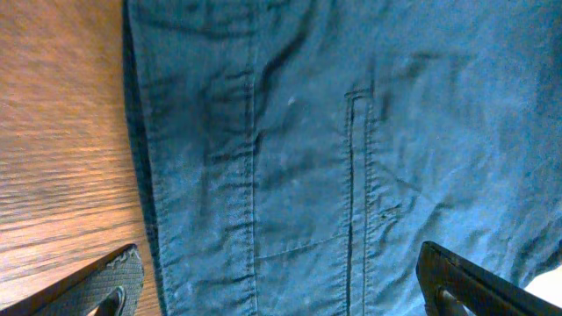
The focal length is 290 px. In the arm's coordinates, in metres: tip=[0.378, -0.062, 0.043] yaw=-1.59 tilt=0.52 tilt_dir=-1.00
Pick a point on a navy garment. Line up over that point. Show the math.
Navy garment: at (346, 122)
Going straight down, the gripper lands at: (231, 205)
Gap right in the image ≈ 0.070 m
Gap up in the image ≈ 0.042 m
Image right, in the arm's axes = (cos(yaw), sin(yaw)) = (cos(-1.59), sin(-1.59)) = (-0.019, -1.000)
Image up, in the arm's axes = (-sin(yaw), cos(yaw)) = (1.000, -0.019)
Move = gap right · image right + gap up · image up = 0.070 · (-0.019, -1.000) + 0.042 · (1.000, -0.019) = (0.041, -0.071) m
New position = tip + move = (0.378, -0.062) + (0.041, -0.071) = (0.419, -0.133) m
Distance to move = √(0.041² + (-0.071)²) = 0.082 m
Lined up already (within 0.02 m)? 0.082 ≥ 0.02, so no
